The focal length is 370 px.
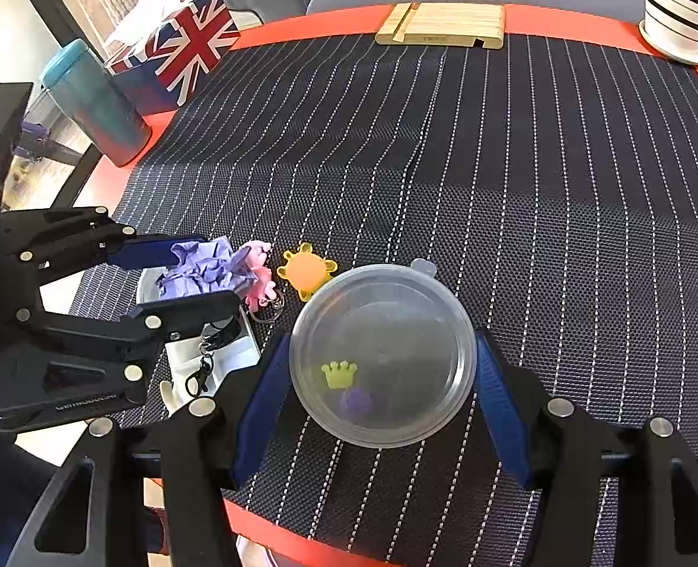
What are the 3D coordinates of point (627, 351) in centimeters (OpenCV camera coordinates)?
(14.5, 4.0, 15.0)

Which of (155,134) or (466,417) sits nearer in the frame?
(466,417)

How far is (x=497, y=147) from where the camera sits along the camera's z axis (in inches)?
8.76

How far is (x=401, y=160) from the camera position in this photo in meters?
0.234

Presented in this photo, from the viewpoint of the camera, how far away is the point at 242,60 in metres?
0.380

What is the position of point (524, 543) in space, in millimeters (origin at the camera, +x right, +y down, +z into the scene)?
(81, 131, 130)

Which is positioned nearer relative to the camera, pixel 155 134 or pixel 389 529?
pixel 389 529

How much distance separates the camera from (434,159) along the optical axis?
0.758ft

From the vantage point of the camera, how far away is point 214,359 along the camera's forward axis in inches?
7.73

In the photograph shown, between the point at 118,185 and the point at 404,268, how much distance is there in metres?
0.374

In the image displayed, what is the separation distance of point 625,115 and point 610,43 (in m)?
0.125

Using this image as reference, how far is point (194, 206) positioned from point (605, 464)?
0.306 metres

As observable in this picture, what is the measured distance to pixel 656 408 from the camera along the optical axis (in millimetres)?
132

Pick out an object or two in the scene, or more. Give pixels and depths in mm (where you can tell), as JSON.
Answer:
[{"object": "clear round container", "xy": [385, 354]}, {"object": "wooden stand", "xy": [441, 25], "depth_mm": 281}, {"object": "pink toy", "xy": [257, 271]}]

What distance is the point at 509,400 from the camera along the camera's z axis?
0.265ft

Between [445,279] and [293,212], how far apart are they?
112 mm

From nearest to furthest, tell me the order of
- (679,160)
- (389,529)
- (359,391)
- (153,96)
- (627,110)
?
(359,391), (389,529), (679,160), (627,110), (153,96)

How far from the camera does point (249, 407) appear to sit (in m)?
0.084
